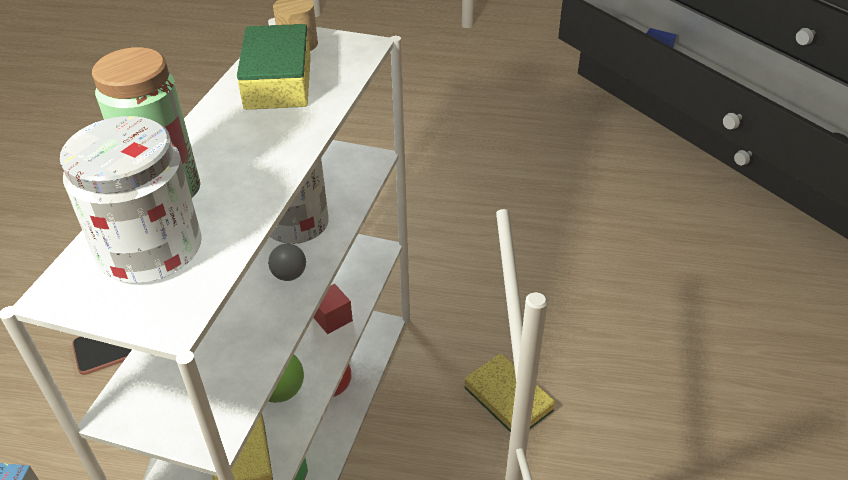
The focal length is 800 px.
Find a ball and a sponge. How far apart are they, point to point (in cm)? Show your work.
Ball: pixel (287, 262), depth ≈ 82.7 cm
Sponge: pixel (274, 67), depth ≈ 78.8 cm
Gap in the image plane ≈ 19.4 cm
Depth gap = 82.7 − 78.8 = 3.9 cm
Distance = √(gap in the image plane² + depth gap²) = √(19.4² + 3.9²) = 19.8 cm
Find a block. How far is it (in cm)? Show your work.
Pixel: (334, 310)
Edge pixels: (318, 323), (347, 298)
Apparent size = √((347 − 318)² + (323 − 298)²) = 38 px
Physical size ≈ 4.9 cm
Depth = focal length × physical size ÷ apparent size = 800 × 4.9 ÷ 38 = 103.2 cm
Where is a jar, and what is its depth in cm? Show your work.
Pixel: (131, 198)
Edge pixels: (105, 119), (158, 278)
Apparent size = √((158 − 105)² + (278 − 119)²) = 168 px
Physical size ≈ 12.8 cm
Depth = focal length × physical size ÷ apparent size = 800 × 12.8 ÷ 168 = 61.0 cm
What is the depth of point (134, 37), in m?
1.90
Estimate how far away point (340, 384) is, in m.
1.10
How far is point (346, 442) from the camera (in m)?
1.08
